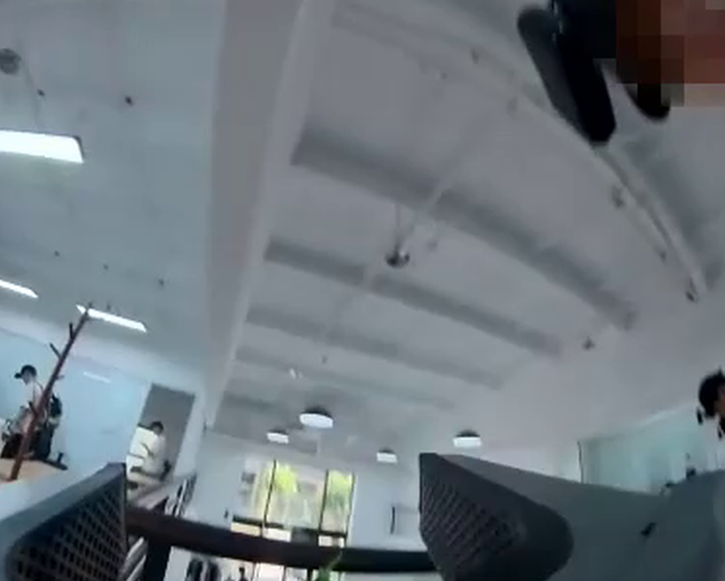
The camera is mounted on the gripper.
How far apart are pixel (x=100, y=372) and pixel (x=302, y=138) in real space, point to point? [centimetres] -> Close to 521.7 cm.
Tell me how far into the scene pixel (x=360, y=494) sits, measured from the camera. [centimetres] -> The depth is 680.8 cm.
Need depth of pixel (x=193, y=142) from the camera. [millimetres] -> It's about 2319 mm away.
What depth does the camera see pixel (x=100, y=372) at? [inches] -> Roughly 148.5 in.
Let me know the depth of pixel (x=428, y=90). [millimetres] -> Looks like 2145 mm.
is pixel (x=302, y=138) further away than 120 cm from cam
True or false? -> true
